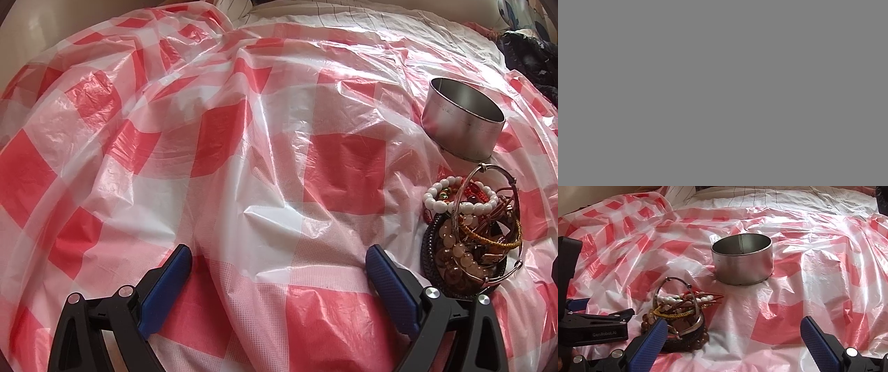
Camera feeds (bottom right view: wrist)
Looking through the camera, the empty tin @ (742,261) is about 21.9 cm away.
Measured across, the empty tin @ (742,261) comes to 9.2 cm.
